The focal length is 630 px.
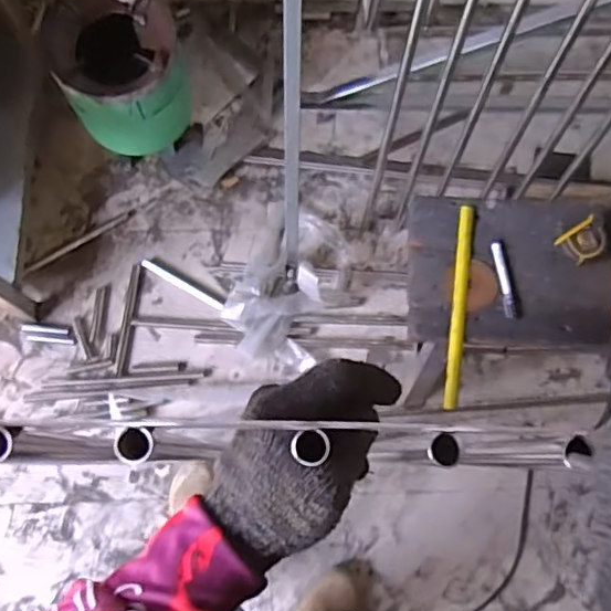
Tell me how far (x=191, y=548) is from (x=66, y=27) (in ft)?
3.594

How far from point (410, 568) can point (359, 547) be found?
11.0 centimetres

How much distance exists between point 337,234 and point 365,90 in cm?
33.1

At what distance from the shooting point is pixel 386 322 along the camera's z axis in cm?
142.2

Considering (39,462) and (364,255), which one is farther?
(364,255)

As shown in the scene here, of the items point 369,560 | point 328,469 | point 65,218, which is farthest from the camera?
point 65,218

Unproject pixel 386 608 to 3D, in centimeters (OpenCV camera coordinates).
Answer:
(16.2, 60.6, 123.2)

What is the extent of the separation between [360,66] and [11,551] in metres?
1.306

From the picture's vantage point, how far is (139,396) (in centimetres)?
132.3

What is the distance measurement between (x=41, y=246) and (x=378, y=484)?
0.876 metres

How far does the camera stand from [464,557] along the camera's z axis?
4.069 feet

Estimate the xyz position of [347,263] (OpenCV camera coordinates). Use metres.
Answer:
(0.094, -0.093, 1.421)

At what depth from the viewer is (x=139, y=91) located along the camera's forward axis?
3.844 feet

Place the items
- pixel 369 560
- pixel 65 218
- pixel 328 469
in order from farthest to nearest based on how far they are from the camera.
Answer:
pixel 65 218
pixel 369 560
pixel 328 469

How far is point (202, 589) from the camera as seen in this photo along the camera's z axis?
33.6cm

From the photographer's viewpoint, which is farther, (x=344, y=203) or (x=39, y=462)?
(x=344, y=203)

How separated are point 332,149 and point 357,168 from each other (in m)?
0.075

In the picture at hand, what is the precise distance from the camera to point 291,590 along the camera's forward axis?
1.219 m

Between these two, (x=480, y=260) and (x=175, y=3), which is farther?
(x=175, y=3)

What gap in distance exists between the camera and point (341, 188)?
1459 mm

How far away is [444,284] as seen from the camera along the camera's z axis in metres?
1.020

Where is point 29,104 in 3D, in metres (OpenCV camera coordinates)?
(-0.584, -0.424, 1.375)

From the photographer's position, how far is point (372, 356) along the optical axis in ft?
4.560
